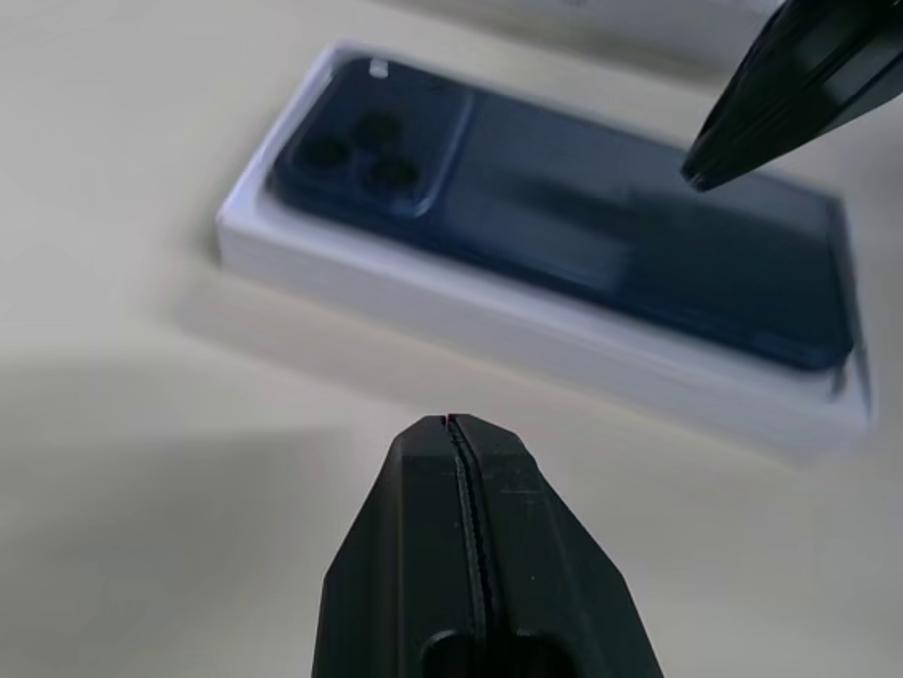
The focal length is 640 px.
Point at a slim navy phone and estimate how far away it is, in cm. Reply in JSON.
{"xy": [565, 218], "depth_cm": 16.4}
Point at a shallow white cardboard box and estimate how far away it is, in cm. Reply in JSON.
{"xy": [517, 322], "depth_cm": 15.4}
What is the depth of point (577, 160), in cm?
17.5
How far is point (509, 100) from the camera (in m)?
0.18
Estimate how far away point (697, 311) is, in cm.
15.3
